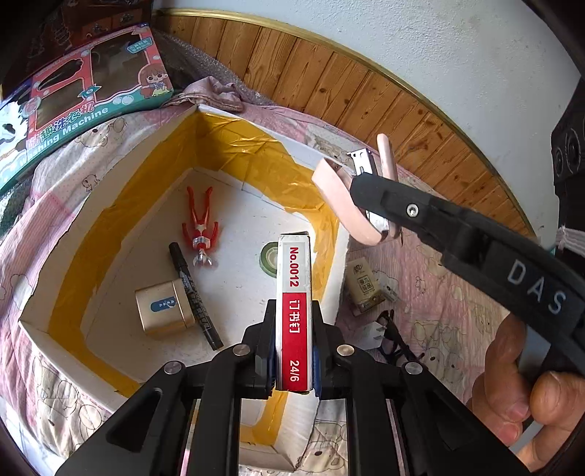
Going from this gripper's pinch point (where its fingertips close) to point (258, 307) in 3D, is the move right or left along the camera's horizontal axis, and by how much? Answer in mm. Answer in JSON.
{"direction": "left", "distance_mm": 40}

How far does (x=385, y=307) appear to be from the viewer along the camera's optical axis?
33.1 centimetres

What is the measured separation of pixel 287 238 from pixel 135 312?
0.216 metres

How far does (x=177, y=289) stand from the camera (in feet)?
0.631

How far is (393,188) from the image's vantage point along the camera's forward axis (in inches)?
3.66

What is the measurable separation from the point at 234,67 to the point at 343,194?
558 millimetres

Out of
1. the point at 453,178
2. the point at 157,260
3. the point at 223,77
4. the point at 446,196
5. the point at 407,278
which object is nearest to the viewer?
the point at 157,260

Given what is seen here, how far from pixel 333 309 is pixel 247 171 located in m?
0.231

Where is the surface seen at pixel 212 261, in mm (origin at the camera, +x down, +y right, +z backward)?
(16, -99, -267)

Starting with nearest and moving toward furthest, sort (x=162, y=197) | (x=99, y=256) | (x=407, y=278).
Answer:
(x=99, y=256) < (x=162, y=197) < (x=407, y=278)

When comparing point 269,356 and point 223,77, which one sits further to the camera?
point 223,77

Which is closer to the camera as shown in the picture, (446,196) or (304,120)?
(304,120)

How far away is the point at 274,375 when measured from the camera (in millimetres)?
79

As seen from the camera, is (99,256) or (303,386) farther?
(99,256)

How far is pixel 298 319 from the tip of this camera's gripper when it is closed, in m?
0.044

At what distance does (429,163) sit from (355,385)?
676 mm

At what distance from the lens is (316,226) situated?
1.090ft

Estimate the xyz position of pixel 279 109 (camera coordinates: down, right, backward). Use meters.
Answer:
(-0.358, -0.034, -0.502)

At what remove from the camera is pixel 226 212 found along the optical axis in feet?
1.013

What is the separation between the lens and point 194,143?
0.274 metres

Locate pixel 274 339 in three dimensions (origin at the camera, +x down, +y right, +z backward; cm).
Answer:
(3.8, -0.7, -8.8)

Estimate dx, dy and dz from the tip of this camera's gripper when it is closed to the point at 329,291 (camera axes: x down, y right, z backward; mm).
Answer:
(1, 31, -53)

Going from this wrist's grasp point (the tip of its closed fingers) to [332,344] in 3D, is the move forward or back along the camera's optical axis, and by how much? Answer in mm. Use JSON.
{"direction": "back", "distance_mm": 45}

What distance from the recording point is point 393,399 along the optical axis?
0.064m

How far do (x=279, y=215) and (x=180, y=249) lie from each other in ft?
0.508

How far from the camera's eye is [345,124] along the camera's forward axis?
519mm

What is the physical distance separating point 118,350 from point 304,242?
0.237m
